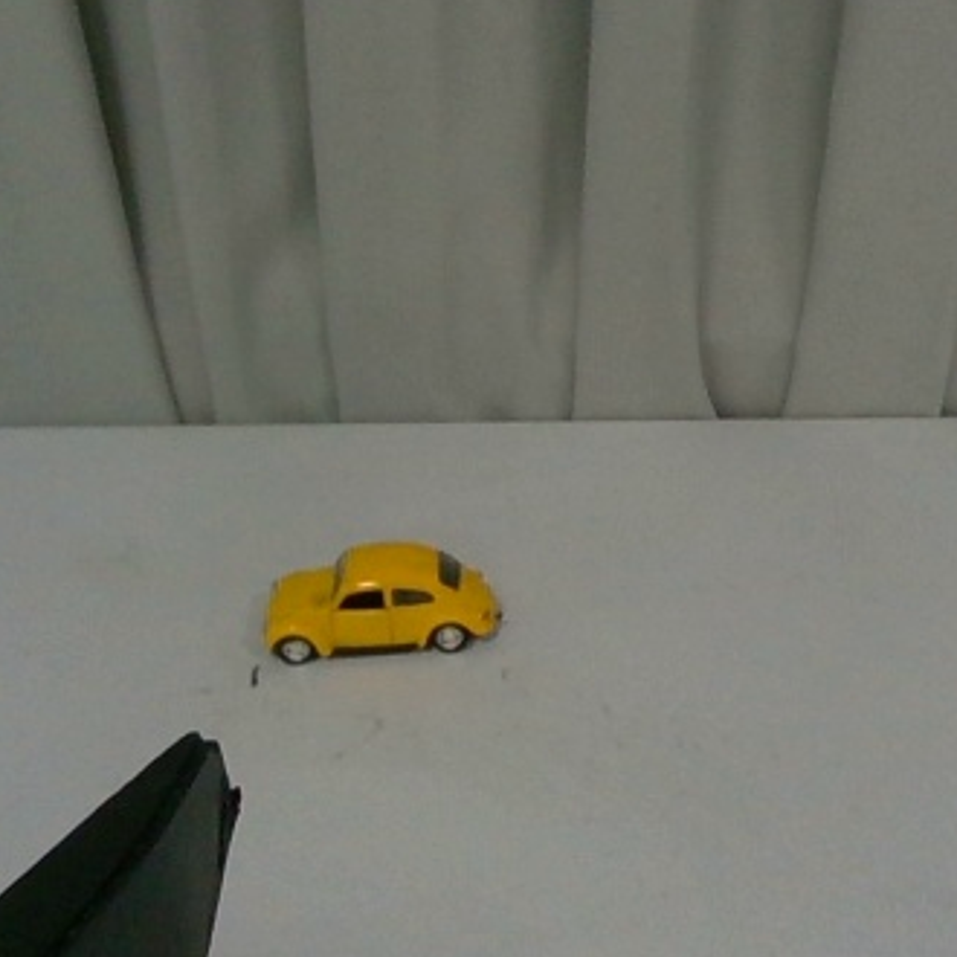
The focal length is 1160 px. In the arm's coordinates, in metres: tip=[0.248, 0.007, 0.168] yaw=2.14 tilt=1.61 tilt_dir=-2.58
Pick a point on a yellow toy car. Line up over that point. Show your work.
Yellow toy car: pixel (390, 598)
Spot straight below the gripper: below the image
Gap right in the image ≈ -0.078 m
Gap up in the image ≈ 0.329 m
Image right, in the arm's axes = (cos(yaw), sin(yaw)) = (cos(2.14), sin(2.14)) = (-0.539, 0.842)
Image up, in the arm's axes = (-sin(yaw), cos(yaw)) = (-0.842, -0.539)
Move = gap right * image right + gap up * image up = -0.078 * (-0.539, 0.842) + 0.329 * (-0.842, -0.539) = (-0.235, -0.243) m
Target = tip + move = (0.248, 0.007) + (-0.235, -0.243) = (0.013, -0.236) m
Length of the move = sqrt((-0.235)^2 + (-0.243)^2) = 0.338 m
Lined up before moving (within 0.02 m)? 0.338 >= 0.02, so no
